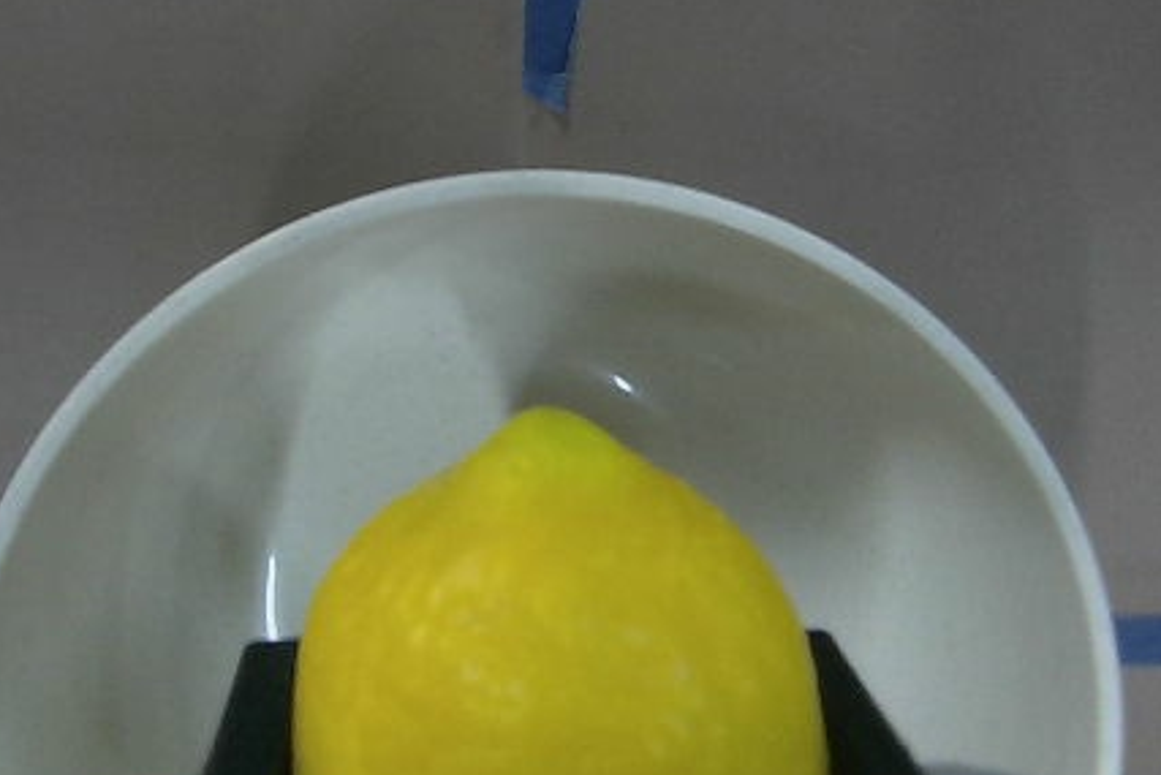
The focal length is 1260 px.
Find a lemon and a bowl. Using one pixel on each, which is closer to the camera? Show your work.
Lemon: at (558, 678), depth ≈ 13.8 cm
Bowl: at (330, 365), depth ≈ 21.7 cm
Comparison: 13.8 < 21.7
Closer: lemon
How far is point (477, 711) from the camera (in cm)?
13.7
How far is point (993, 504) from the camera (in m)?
0.17
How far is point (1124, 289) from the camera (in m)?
0.23
